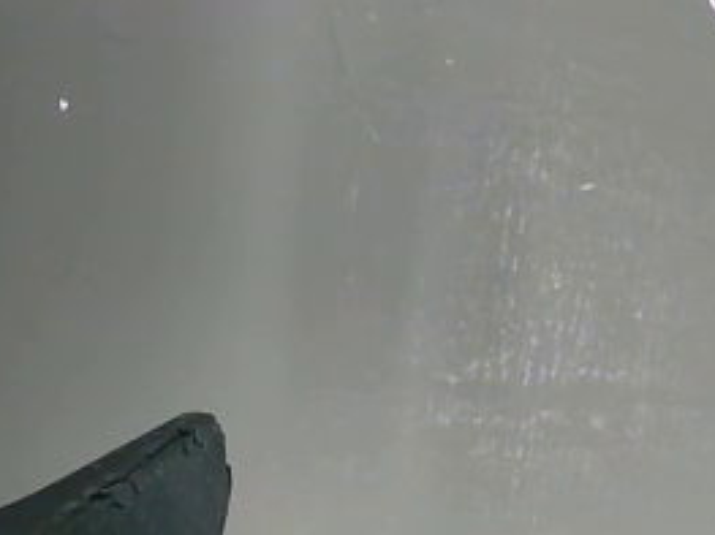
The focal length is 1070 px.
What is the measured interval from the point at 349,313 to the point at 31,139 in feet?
0.279

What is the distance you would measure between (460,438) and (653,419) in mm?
59

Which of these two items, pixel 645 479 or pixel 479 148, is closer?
pixel 479 148

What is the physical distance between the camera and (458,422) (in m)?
0.288

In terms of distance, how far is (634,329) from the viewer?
11.65 inches

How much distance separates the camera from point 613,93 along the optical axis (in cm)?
28.5

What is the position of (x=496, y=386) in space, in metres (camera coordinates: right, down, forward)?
(0.038, 0.033, 0.289)

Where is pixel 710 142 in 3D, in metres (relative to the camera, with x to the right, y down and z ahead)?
(0.101, -0.036, 0.294)

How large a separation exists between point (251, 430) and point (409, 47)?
105mm

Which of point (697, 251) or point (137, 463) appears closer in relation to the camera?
point (137, 463)

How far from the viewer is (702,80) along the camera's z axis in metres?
0.290

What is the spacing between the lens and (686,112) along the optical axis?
29.1cm

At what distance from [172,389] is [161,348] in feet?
0.035

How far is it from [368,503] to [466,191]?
0.286 ft

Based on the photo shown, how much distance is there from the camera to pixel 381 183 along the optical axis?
0.275m

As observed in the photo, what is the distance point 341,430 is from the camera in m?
0.281

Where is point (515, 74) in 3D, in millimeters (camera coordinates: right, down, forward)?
(42, -51, 279)

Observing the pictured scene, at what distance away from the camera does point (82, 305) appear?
263 millimetres

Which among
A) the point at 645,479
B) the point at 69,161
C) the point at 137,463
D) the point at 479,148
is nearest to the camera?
the point at 137,463

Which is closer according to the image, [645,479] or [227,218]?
[227,218]

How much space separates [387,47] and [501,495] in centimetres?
12.5

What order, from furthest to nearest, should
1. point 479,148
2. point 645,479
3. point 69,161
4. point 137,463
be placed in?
point 645,479
point 479,148
point 69,161
point 137,463

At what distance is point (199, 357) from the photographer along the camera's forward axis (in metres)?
0.271
